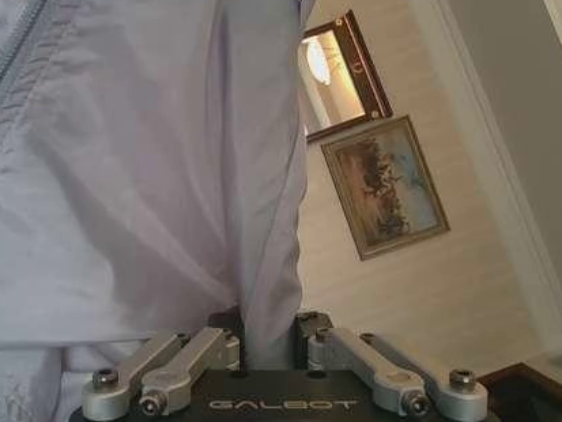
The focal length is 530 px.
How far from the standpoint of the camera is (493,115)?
357.8 centimetres

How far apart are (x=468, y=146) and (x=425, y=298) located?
1051mm

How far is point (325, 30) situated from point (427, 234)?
1516 mm

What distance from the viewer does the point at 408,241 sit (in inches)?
141.77

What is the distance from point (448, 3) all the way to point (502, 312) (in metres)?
2.072

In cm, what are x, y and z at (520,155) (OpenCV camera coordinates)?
(149.6, -34.9, 345.5)

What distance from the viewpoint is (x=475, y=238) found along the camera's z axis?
11.875 feet

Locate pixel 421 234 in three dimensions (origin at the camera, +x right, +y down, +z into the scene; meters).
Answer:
(0.917, 0.155, 3.603)

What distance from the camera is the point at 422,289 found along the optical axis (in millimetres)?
3604

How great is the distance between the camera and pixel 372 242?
3.593m

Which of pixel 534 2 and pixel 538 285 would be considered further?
pixel 538 285

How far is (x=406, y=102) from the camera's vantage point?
361.7 centimetres

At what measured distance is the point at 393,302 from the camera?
3598 mm

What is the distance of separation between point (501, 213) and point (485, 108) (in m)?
0.700

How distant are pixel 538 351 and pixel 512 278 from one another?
0.506 m

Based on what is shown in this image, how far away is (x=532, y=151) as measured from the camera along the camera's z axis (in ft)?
10.821

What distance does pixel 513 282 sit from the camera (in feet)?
11.887

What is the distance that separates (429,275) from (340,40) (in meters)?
1.666

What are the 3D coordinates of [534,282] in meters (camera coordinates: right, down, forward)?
(1.652, 0.467, 3.628)

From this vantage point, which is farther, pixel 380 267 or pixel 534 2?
pixel 380 267
